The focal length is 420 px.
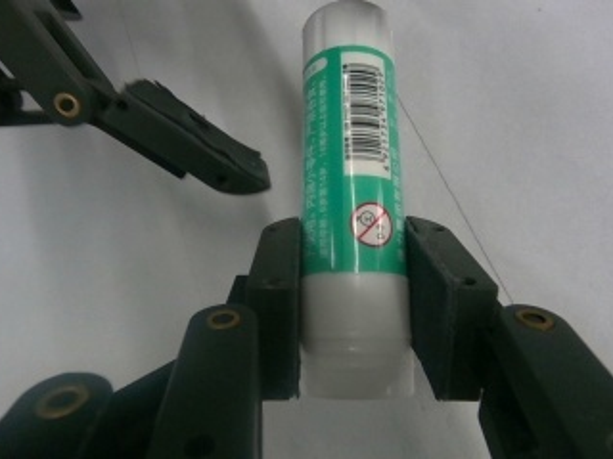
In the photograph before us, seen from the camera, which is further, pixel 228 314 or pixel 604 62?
pixel 604 62

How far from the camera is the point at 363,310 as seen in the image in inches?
2.85

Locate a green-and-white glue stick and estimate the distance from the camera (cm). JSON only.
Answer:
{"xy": [351, 173], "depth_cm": 7.9}

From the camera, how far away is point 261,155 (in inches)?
6.17

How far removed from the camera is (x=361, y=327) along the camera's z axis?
0.072 m

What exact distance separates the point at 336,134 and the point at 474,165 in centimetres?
7.5

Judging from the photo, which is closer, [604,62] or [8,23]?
[8,23]

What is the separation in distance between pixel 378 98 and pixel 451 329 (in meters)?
0.047

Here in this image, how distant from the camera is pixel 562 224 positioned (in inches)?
4.98

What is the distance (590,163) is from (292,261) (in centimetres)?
11.1

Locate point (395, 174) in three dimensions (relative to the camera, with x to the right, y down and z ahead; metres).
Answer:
(0.018, -0.011, 0.083)

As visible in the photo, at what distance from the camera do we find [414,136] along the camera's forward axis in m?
0.145

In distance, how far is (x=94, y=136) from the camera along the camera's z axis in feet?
0.587

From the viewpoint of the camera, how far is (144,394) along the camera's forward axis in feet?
0.209

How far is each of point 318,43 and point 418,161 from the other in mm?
67

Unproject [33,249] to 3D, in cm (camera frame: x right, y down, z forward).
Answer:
(-10.9, 0.8, 16.7)

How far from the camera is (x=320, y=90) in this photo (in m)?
0.086

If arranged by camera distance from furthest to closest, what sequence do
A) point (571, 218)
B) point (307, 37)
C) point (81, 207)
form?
point (81, 207) > point (571, 218) > point (307, 37)

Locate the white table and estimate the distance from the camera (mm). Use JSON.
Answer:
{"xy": [579, 115], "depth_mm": 135}
